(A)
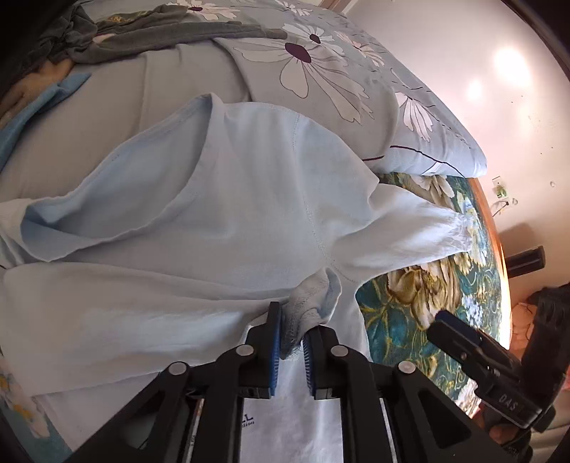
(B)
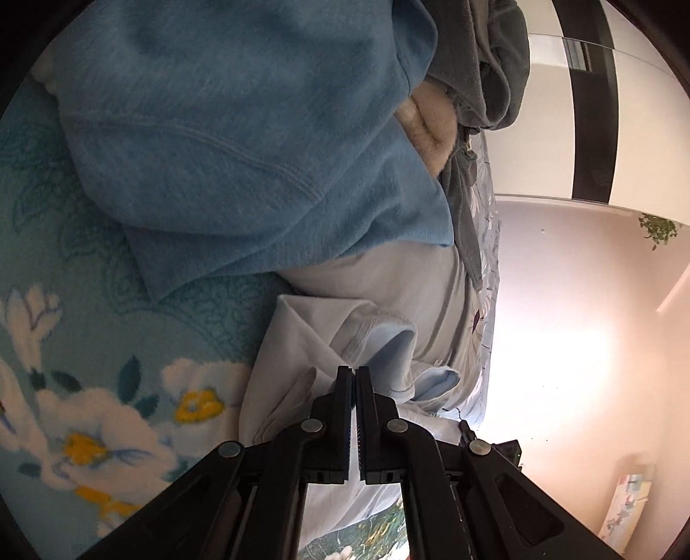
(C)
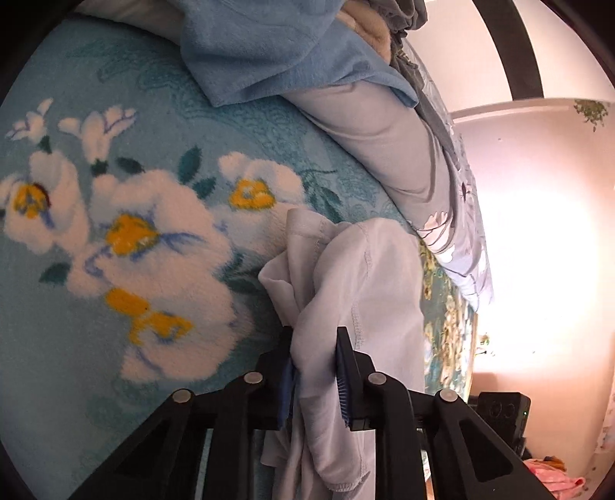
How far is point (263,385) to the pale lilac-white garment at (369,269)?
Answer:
10.7 cm
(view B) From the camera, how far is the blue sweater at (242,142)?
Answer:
7.3 cm
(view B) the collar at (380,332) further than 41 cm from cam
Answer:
Nope
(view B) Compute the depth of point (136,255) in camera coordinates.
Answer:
8.0 cm
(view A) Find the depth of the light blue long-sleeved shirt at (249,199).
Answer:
15.1 cm
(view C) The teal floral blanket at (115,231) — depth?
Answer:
8.9 cm
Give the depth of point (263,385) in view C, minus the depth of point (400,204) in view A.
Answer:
-16.0 cm
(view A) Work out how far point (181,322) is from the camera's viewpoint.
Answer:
11.2 cm
